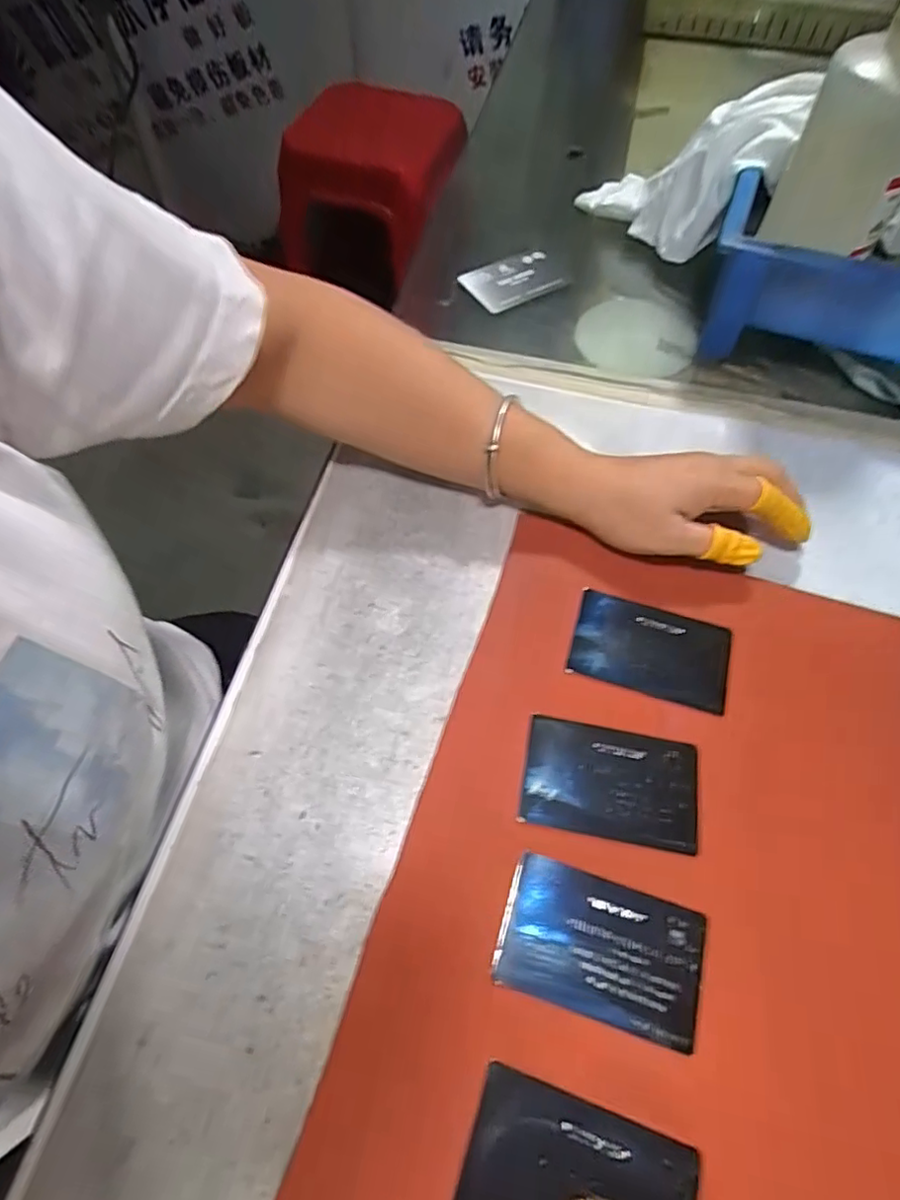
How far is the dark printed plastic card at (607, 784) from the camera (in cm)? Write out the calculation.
Edge pixels: (523, 769), (698, 804)
True size ~ 8.5 cm
Size in the image = sqrt((698 - 523)**2 + (804 - 769)**2) = 178 px
Focal length ~ 600 px
Distance from the camera = focal length * true size / size in the image = 600 * 8.5 / 178 = 28.7 cm
